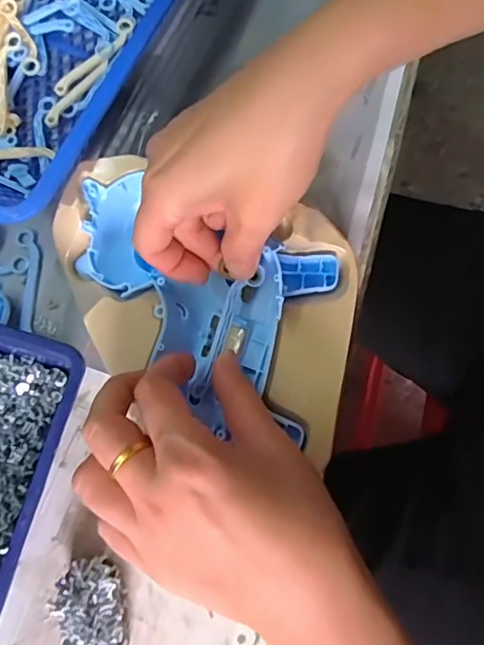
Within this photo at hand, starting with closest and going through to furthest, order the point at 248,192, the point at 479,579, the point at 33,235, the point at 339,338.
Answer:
the point at 248,192 < the point at 339,338 < the point at 33,235 < the point at 479,579

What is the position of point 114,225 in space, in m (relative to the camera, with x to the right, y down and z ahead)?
(-0.080, -0.063, 0.312)

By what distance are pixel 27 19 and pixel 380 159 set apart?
0.931 ft

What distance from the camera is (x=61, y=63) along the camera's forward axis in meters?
0.362

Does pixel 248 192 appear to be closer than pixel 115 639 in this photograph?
Yes

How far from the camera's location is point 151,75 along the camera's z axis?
35.8 centimetres

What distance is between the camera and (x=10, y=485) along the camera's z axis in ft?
1.026

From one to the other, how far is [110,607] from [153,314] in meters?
0.156

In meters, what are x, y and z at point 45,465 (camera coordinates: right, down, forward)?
(-0.101, 0.069, 0.278)

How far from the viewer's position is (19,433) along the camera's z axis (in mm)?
320

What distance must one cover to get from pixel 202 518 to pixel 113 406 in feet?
0.208

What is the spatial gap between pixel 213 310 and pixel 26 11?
0.280m

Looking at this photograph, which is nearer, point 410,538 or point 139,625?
point 139,625

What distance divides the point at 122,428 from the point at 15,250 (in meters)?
0.174

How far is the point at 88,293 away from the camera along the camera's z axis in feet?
0.979

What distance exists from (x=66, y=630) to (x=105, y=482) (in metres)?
0.111

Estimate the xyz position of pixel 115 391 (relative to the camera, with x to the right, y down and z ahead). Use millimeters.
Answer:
(-62, 30, 258)

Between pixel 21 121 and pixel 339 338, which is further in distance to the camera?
pixel 21 121

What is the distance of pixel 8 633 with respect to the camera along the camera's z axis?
324 mm

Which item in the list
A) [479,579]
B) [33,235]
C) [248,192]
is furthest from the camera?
[479,579]

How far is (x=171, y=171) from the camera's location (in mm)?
218

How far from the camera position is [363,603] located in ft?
0.738

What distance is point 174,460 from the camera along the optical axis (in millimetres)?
225
